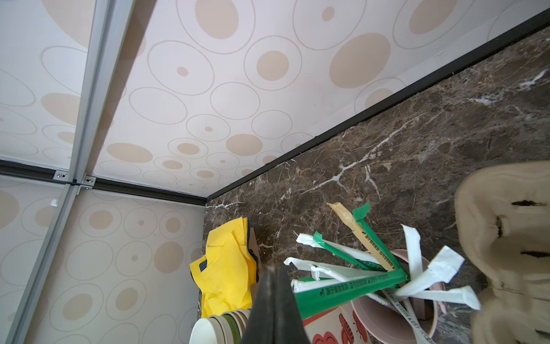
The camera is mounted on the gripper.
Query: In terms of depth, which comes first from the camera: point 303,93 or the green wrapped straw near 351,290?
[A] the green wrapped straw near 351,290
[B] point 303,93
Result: A
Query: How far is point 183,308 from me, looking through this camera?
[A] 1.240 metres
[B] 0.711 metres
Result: B
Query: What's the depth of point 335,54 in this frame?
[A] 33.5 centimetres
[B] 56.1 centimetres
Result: A
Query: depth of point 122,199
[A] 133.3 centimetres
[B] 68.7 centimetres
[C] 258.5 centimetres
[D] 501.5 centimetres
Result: B
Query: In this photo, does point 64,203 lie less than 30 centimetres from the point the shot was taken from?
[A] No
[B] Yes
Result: A
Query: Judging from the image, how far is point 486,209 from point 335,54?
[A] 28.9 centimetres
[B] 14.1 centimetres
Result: A
